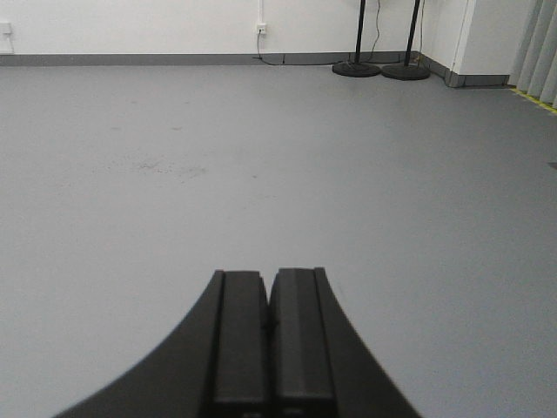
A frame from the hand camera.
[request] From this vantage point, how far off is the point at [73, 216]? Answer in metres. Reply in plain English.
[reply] Looks like 1.69 metres.
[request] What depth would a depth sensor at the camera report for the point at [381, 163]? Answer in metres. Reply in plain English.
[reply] 2.09 metres, roughly.
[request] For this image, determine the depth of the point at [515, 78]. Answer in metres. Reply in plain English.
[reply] Roughly 3.06 metres from the viewpoint.
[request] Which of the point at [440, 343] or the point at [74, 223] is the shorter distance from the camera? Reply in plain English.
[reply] Pretty sure it's the point at [440, 343].
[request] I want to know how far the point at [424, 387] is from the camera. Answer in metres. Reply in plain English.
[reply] 1.06 metres, roughly.
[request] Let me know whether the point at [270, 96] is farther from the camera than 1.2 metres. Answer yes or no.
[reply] yes
